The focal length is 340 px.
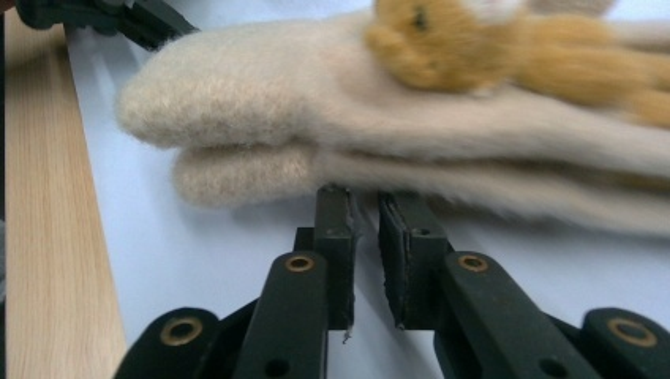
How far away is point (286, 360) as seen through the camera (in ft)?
0.16

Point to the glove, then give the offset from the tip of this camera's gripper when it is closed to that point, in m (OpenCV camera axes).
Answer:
[316, 87], offset (-0.013, -0.033, -0.024)

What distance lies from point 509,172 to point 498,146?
0.01 m

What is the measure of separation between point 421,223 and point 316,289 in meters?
0.03

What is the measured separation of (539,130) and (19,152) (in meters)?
0.23

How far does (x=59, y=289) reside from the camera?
0.445 ft

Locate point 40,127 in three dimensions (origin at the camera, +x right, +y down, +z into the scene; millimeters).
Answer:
(-156, -33, 181)

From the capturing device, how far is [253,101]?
0.345ft

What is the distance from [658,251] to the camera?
11.9cm

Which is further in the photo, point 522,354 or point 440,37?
point 440,37

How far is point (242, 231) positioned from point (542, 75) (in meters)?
0.11

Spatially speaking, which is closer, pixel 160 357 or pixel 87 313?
pixel 160 357

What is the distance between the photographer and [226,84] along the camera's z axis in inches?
4.18

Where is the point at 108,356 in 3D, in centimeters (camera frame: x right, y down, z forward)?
(-8.1, 6.0, 12.2)

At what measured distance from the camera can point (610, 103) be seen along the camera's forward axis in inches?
3.36

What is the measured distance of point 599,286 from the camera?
0.361 feet

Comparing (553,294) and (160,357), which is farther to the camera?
(553,294)

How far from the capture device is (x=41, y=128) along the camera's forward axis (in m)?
0.18
